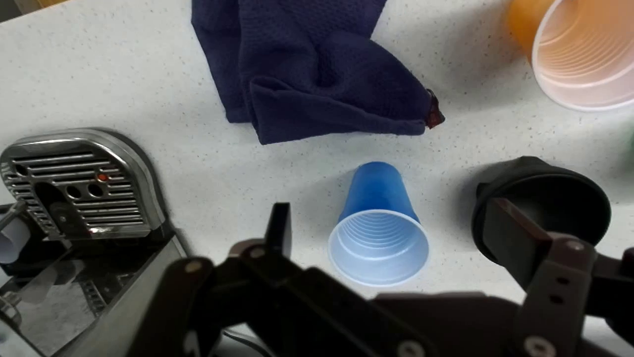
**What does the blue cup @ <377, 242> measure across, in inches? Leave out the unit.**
3.3

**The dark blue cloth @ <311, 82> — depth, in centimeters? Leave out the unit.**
33.4

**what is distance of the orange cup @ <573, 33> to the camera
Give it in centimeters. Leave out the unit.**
30.0

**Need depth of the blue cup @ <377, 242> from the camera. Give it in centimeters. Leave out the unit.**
36.0

